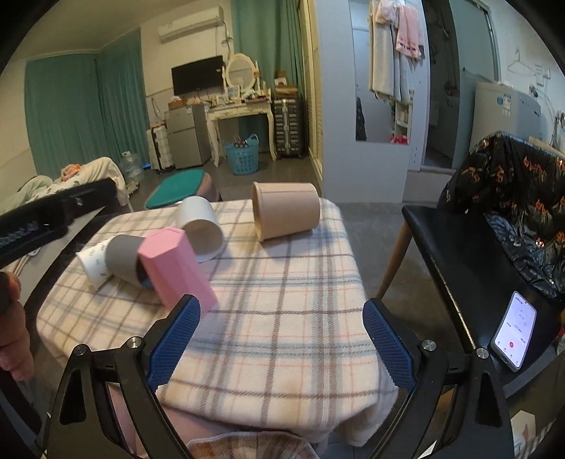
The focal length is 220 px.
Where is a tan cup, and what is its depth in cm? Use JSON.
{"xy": [285, 209], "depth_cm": 28.9}
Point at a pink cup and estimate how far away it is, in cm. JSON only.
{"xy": [167, 257], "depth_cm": 17.7}
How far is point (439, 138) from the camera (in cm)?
184.4
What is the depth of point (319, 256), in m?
0.292
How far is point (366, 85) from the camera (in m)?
0.992
